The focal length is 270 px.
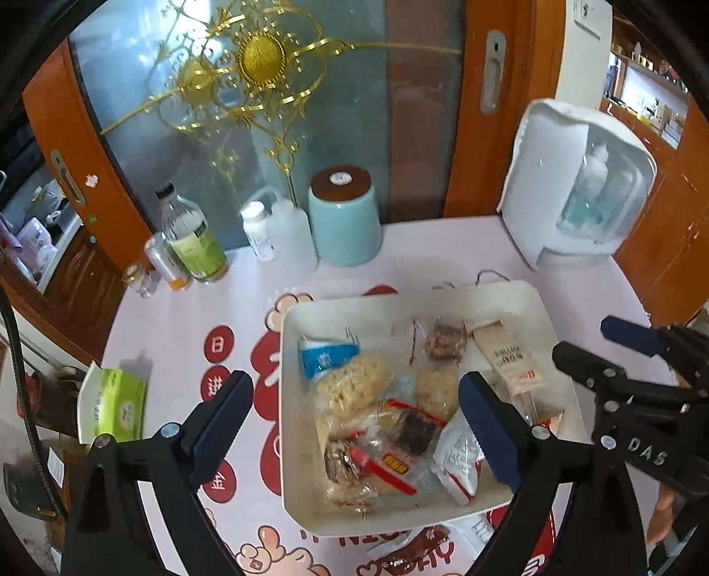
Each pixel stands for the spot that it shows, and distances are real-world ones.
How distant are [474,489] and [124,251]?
28.41 inches

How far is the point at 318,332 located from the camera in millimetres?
336

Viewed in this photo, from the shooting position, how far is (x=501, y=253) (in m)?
0.43

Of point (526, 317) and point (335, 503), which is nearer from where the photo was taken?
point (335, 503)

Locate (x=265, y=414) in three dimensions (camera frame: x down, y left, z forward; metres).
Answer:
(0.143, 0.108, 0.308)

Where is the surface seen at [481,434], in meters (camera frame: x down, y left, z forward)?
(0.048, -0.046, 0.082)

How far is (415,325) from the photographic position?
33.0 cm

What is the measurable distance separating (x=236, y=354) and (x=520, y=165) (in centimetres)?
53.4

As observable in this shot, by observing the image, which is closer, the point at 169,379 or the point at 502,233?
the point at 169,379

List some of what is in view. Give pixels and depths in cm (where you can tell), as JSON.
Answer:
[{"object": "glass bottle", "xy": [191, 235]}, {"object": "green tissue pack", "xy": [115, 403]}, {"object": "white-red sachet", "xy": [456, 456], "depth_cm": 20.9}, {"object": "white tray", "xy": [522, 301], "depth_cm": 30.4}, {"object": "blue packet", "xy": [326, 354], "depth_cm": 31.5}, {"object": "white appliance", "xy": [576, 186]}]

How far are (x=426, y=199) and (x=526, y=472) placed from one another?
0.52 m

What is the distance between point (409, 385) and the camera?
11.40 inches

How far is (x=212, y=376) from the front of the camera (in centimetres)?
33.9

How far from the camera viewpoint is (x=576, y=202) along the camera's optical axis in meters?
0.28

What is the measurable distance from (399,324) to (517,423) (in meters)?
0.27

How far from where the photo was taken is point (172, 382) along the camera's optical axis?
1.093ft

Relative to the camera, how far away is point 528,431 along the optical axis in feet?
0.21

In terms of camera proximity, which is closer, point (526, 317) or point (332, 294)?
point (526, 317)
